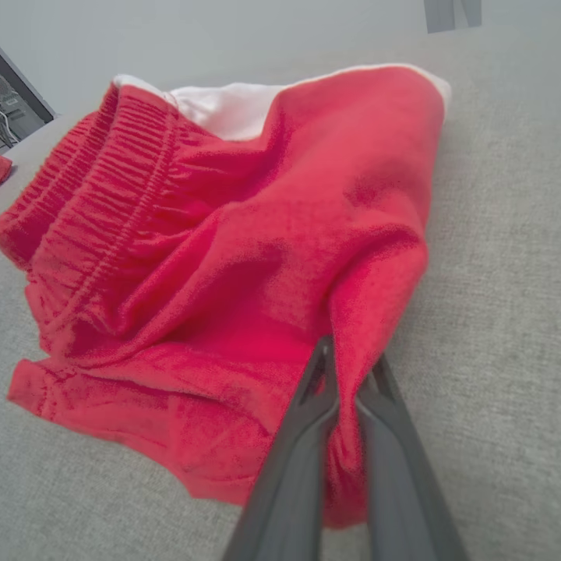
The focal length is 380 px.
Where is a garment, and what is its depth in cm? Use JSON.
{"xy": [212, 227], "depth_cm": 12.2}
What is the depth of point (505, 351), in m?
0.11
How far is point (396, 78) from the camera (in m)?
0.14
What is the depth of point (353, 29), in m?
0.56
